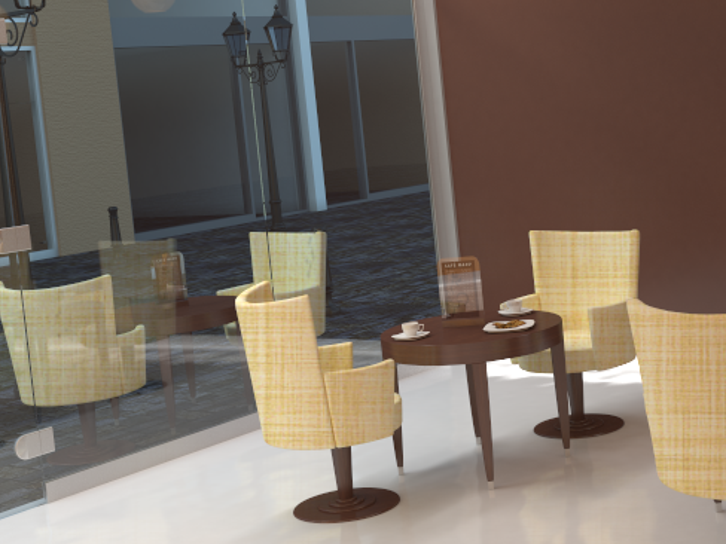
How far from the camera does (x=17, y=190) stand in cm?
656

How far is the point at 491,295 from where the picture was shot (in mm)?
8863

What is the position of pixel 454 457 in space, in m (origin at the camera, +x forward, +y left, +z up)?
(6.64, -0.46, -0.92)

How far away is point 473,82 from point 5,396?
3.72 metres

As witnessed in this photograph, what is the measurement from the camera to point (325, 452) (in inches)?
277

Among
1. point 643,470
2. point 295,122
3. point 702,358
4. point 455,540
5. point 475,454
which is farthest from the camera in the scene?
point 295,122

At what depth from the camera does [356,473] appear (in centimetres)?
656

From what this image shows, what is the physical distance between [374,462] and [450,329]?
0.85 meters

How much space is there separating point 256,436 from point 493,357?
2.10 m

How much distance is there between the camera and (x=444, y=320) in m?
6.40

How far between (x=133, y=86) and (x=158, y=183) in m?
0.53

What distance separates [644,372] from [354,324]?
3965 millimetres

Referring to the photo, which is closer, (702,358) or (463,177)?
(702,358)

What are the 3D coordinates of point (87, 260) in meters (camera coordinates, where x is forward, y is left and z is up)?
(6.87, 1.39, 0.06)

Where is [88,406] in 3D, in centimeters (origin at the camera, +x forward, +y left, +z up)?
(689, 137, -67)

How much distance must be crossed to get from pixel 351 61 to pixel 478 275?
8.15 feet

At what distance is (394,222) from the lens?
862cm

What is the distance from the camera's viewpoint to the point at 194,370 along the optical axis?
7390 millimetres

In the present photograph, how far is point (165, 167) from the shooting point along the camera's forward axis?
7.23m

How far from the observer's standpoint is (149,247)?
7153 millimetres

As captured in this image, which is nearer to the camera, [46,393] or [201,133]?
[46,393]

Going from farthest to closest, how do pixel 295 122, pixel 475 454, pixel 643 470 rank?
pixel 295 122 > pixel 475 454 > pixel 643 470

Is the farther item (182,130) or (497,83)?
(497,83)
